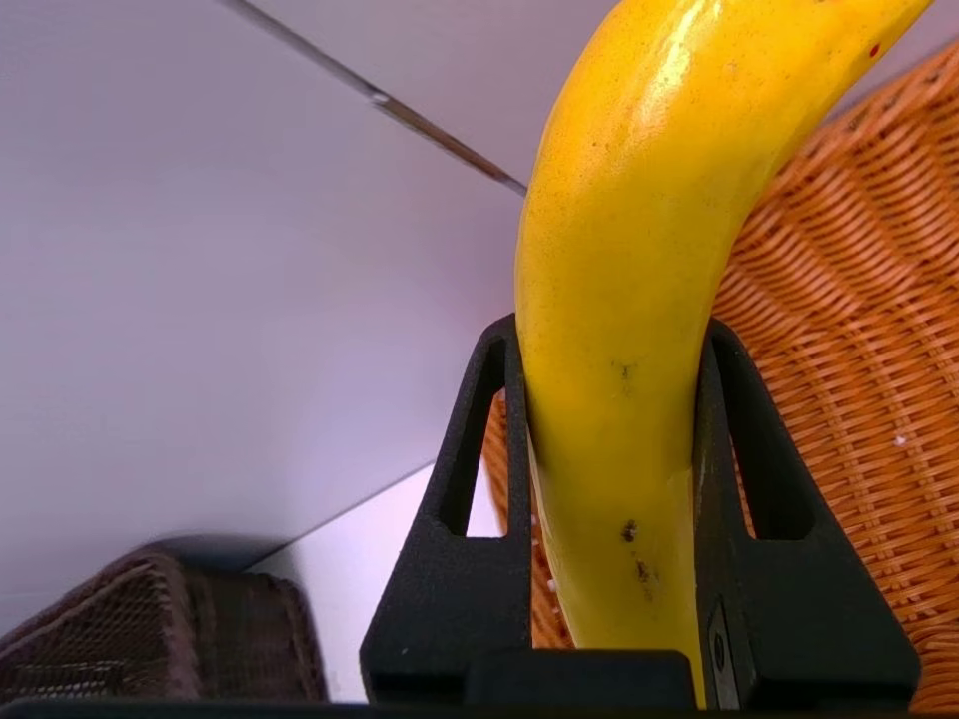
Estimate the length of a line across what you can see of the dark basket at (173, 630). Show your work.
Real span ≈ 21.5 cm
Opposite edges: (3, 637), (311, 621)
Span in the image = √((311 − 3)² + (637 − 621)²) = 308 px
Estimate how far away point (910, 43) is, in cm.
20.1
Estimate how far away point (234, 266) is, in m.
0.202
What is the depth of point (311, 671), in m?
0.421
